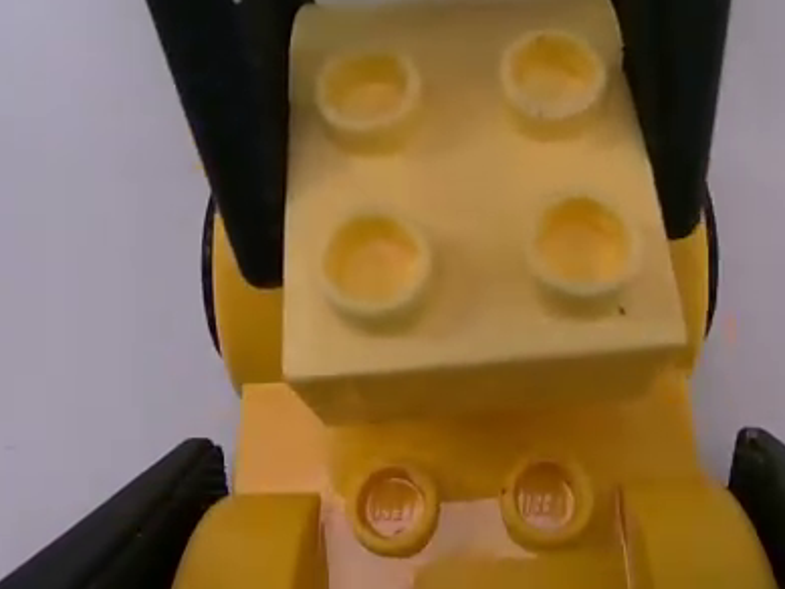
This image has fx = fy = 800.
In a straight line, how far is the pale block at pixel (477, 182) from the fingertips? 4.2 cm
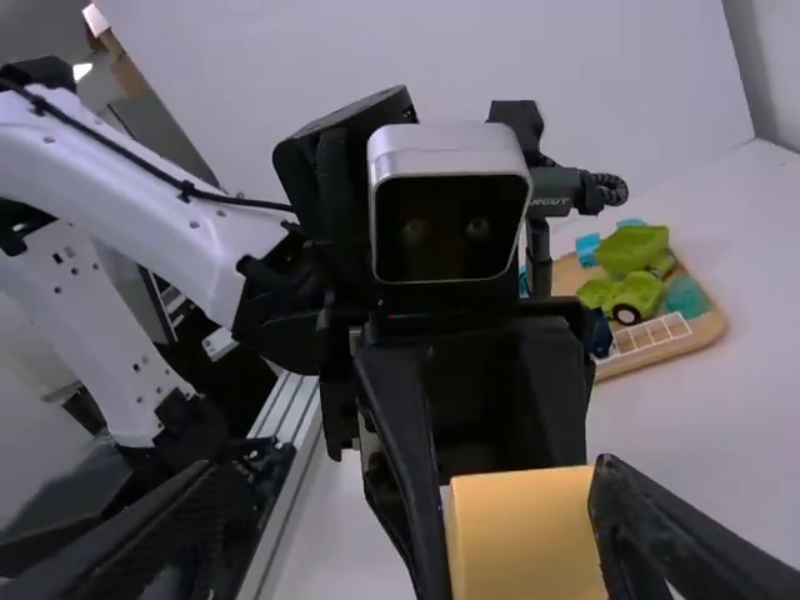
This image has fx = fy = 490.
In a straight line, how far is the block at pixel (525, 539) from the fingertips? 2.6 cm
